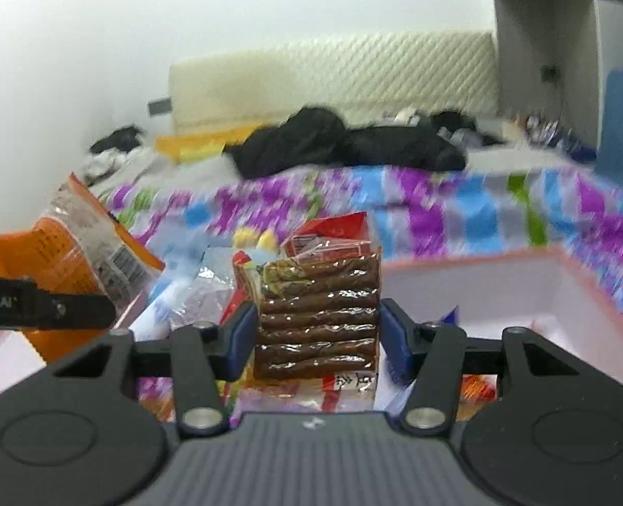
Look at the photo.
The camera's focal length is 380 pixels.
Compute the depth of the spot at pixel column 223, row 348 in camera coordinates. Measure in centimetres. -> 9.4 cm
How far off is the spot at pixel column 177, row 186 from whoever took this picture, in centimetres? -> 107.4 cm
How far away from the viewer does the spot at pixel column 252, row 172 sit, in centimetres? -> 109.2 cm
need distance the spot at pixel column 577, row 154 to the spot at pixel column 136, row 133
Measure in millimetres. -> 2486 mm
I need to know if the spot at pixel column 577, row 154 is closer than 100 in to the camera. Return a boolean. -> True
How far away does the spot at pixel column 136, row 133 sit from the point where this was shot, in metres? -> 2.071 m
